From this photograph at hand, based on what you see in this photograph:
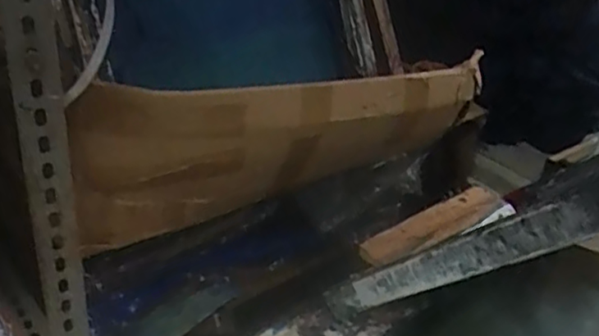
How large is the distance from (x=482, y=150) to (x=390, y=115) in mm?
529

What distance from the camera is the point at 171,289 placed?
3.410ft

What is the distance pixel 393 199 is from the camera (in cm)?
117.4

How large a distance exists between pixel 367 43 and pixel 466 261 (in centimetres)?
52.7

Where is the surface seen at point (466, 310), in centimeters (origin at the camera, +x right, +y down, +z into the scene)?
(23.8, 20.3, 86.7)

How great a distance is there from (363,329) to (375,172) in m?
0.403

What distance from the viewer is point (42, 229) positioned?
549 millimetres

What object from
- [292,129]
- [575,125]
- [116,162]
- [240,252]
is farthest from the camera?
[575,125]

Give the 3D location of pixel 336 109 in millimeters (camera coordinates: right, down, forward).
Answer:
(46, -74, 773)

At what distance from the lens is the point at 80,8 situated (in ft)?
2.488

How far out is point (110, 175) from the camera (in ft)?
2.287

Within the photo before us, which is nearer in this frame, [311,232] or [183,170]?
[183,170]

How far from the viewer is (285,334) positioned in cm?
80.1

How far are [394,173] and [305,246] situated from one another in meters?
0.217

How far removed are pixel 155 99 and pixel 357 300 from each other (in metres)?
0.340

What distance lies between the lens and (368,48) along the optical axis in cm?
102.5

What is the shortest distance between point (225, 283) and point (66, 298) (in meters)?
0.515

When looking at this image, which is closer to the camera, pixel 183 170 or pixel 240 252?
pixel 183 170

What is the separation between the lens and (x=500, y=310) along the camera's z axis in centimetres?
88.5

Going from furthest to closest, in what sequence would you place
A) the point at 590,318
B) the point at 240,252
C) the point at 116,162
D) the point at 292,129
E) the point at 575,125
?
1. the point at 575,125
2. the point at 240,252
3. the point at 590,318
4. the point at 292,129
5. the point at 116,162

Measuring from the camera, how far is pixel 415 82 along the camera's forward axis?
829mm

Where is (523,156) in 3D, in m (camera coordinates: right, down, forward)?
(0.474, -0.023, 1.292)

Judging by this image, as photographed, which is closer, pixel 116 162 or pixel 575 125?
pixel 116 162
